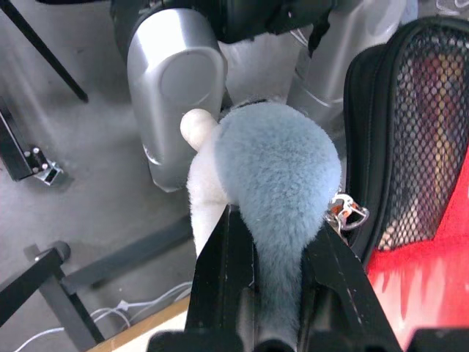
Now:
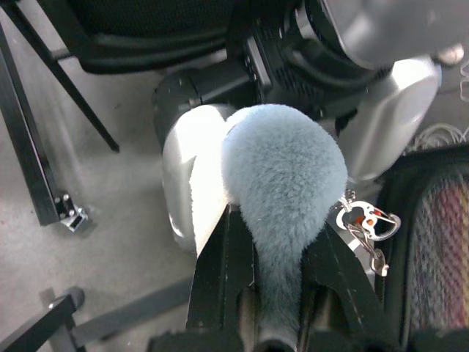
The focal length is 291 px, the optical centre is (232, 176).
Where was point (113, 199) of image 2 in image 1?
[88, 152]
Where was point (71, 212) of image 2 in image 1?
[44, 165]
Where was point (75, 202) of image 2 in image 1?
[48, 157]
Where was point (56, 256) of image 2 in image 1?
[34, 212]
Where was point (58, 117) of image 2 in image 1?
[15, 66]
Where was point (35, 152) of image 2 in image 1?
out of view
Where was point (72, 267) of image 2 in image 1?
[53, 222]
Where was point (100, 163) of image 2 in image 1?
[68, 115]
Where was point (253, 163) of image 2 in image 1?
moved
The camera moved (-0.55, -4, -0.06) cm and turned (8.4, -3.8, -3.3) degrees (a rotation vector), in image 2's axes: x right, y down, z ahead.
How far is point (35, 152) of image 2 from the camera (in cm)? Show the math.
Match in image 1: out of view, so can't triangulate
Estimated depth: about 72.6 cm
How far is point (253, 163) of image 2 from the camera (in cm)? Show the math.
Match in image 1: it moved, so can't triangulate
Estimated depth: about 7.3 cm
